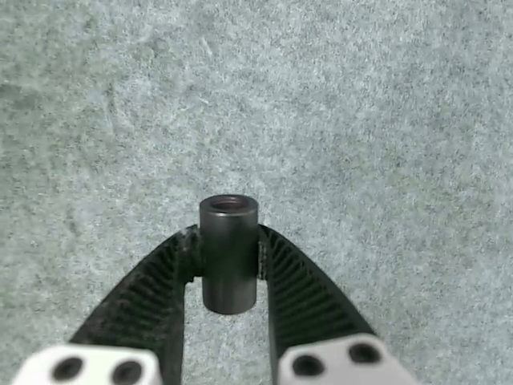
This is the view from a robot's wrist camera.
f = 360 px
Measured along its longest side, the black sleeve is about four centimetres.
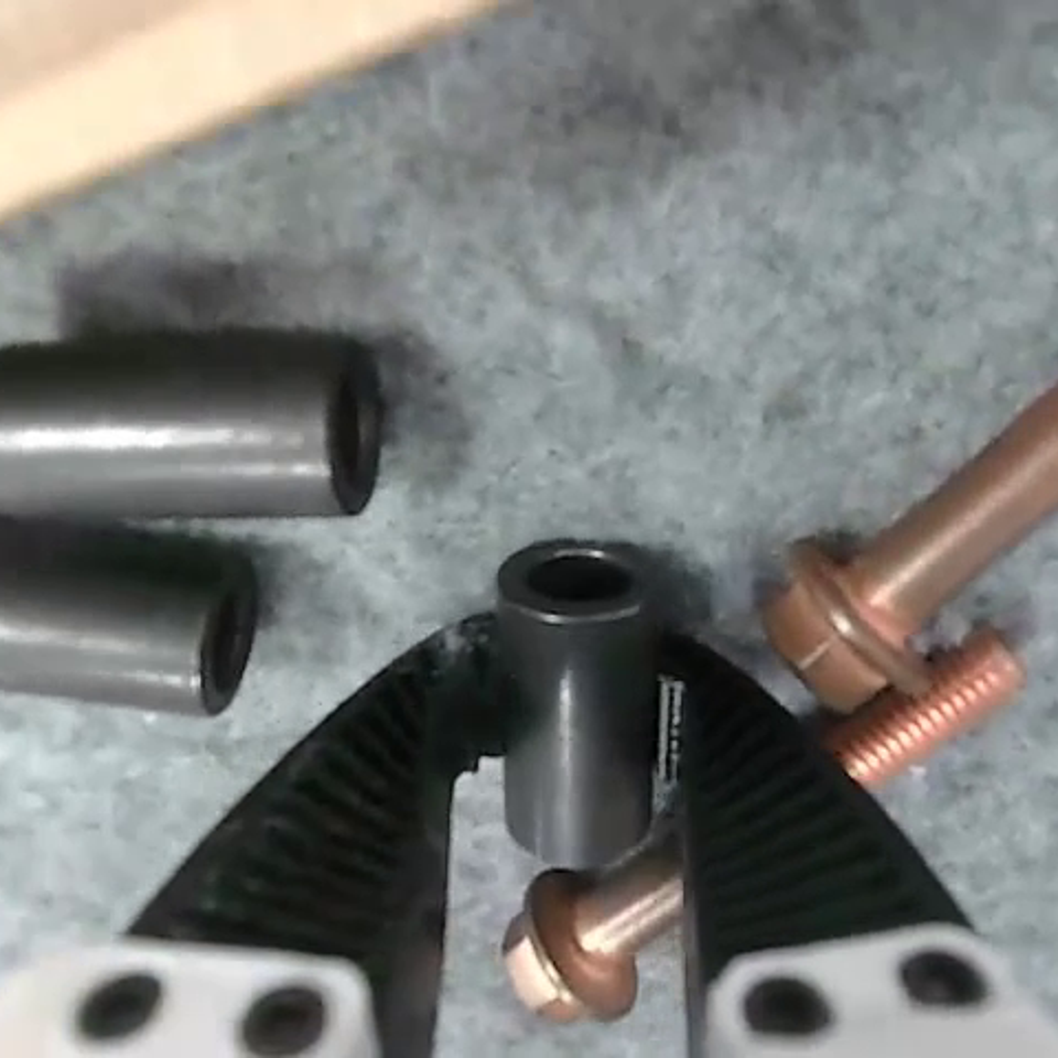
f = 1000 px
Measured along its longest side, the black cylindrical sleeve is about three centimetres.
